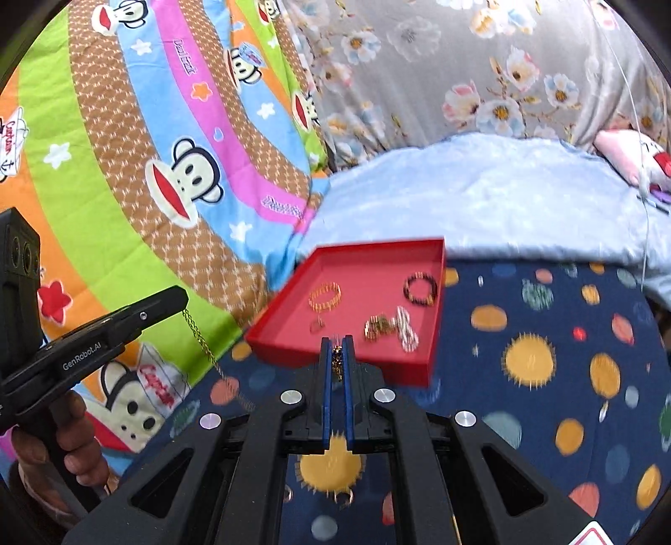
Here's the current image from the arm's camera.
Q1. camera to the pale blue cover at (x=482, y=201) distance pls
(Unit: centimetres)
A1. around 49 cm

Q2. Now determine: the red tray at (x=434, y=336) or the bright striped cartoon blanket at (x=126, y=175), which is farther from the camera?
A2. the bright striped cartoon blanket

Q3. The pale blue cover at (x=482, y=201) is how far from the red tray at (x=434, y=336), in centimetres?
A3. around 40 cm

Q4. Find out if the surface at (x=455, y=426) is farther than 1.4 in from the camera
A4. yep

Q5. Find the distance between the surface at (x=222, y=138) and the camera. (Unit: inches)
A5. around 22 in

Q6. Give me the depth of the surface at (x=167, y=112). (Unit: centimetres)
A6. around 42 cm

